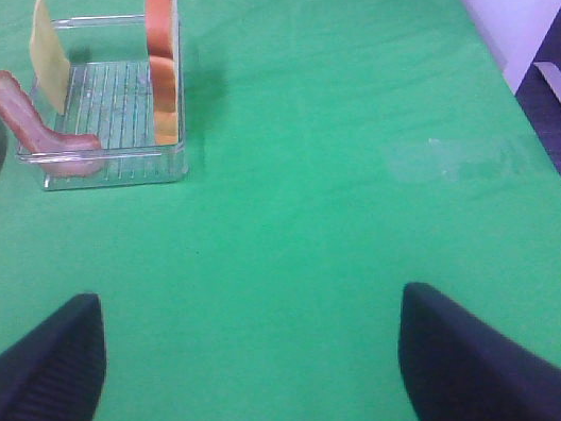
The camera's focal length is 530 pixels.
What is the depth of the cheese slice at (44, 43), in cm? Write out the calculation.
Real size ≈ 9.7 cm
Endpoints: (34, 6), (64, 110)
Apparent size = √((64 - 34)² + (110 - 6)²) = 108 px
Depth = focal length × real size / apparent size = 530 × 9.7 / 108 = 47.6 cm
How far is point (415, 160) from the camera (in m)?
0.481
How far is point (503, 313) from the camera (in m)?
0.386
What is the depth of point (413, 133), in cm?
50.2
